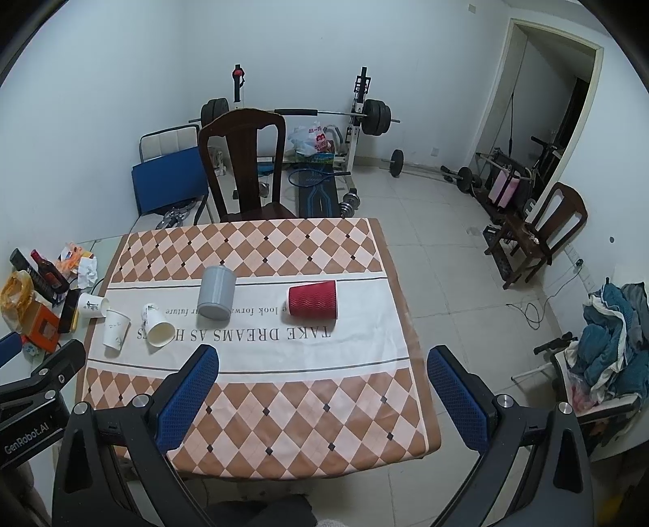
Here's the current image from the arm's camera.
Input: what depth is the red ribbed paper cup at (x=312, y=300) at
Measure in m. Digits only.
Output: 0.515
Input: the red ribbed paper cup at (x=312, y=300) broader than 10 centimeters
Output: Nope
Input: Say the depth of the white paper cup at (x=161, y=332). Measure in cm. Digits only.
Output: 46.6
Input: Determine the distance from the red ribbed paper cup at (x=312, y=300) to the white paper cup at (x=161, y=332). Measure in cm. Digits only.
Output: 35.3
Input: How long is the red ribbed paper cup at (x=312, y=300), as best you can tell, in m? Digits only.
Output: 0.104
